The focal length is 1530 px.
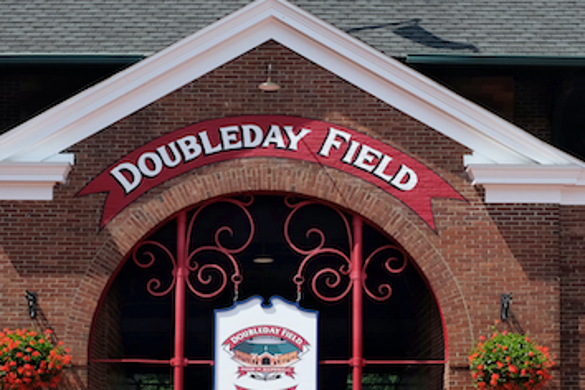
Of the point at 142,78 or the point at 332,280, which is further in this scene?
the point at 332,280

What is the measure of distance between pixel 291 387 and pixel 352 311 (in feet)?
4.29

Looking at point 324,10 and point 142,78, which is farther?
point 324,10

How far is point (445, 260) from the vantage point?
20374 mm

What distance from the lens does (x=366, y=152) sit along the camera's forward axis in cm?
2055

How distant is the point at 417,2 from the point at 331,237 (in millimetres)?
3956

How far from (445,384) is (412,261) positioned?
5.54 feet

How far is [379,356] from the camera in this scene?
29.1 metres

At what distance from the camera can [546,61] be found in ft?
72.1

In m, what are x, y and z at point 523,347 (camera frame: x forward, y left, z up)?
(19.85, -2.97, -1.97)

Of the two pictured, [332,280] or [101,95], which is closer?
[101,95]

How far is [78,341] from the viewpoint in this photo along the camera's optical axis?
20.1 metres

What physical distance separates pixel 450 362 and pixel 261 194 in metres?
3.37

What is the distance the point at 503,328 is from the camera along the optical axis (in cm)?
2028

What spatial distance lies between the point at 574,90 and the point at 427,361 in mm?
4625

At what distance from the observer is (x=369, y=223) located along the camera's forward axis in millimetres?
20786

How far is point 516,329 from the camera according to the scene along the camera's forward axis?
20286 mm

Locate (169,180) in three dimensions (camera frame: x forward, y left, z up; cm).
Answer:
(2045, 164, 19)

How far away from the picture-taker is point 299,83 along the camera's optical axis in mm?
20689

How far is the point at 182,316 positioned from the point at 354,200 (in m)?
2.76

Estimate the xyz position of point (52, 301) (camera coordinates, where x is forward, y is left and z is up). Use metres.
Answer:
(20.21, 3.18, -1.41)
